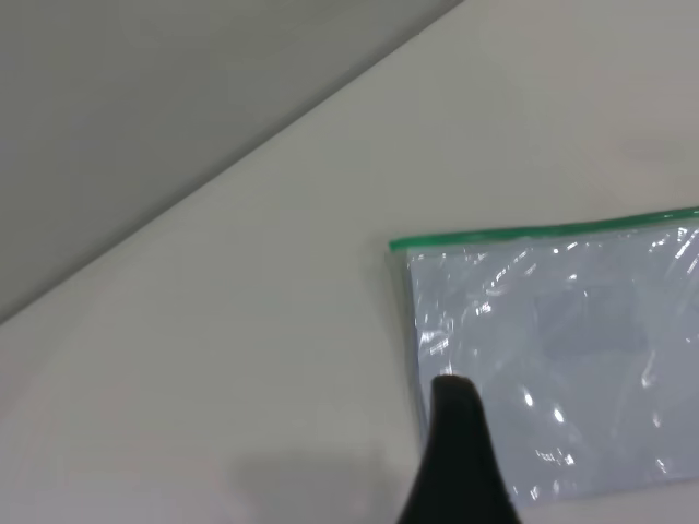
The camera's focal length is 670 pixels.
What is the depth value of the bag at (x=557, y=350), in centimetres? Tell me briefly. Looks like 58.7 centimeters.
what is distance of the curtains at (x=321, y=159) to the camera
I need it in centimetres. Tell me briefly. The camera can't see the curtains from here.
